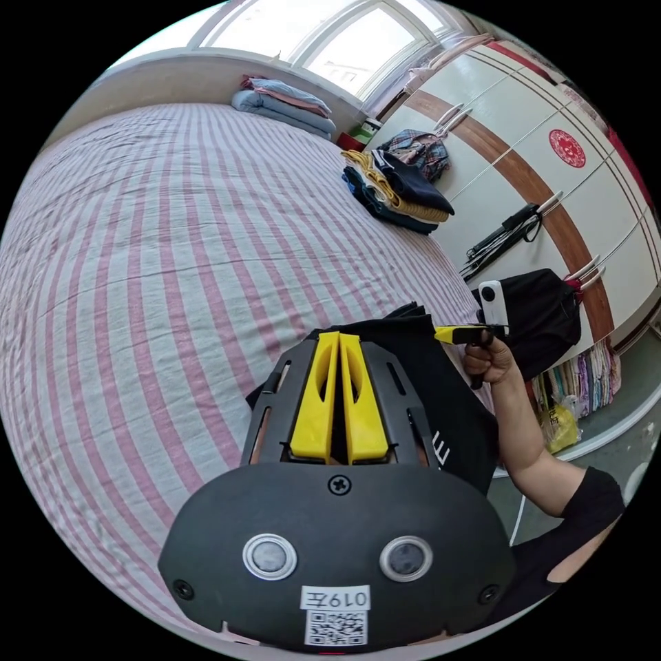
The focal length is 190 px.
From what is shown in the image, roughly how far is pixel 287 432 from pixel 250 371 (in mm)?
102

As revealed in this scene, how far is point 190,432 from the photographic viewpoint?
0.354 ft

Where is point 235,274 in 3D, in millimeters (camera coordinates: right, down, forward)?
(-103, -63, 185)

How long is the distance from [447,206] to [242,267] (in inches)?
28.19

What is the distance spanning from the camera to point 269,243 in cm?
23.3

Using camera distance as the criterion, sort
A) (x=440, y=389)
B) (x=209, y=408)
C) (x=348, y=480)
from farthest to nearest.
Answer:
(x=440, y=389), (x=209, y=408), (x=348, y=480)

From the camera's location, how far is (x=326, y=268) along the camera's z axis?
272mm

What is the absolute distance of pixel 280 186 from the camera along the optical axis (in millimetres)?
319

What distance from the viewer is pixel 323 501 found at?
0.041 meters

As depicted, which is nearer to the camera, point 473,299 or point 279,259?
point 279,259

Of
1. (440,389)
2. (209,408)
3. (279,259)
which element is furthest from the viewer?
(440,389)

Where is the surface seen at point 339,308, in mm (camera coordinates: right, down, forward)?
(7, -33, 248)

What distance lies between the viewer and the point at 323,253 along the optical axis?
0.284 metres

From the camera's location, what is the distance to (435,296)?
442mm

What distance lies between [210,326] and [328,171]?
64.5 cm

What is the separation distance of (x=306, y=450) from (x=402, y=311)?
28.9cm

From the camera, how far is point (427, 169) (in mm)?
965

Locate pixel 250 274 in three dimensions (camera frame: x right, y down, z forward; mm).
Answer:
(-91, -65, 195)

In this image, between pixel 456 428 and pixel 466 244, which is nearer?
pixel 456 428

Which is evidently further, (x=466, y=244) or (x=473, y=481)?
(x=466, y=244)

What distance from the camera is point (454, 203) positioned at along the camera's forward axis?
1.068m

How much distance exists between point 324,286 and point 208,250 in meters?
0.150

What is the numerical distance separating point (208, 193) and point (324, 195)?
10.87 inches
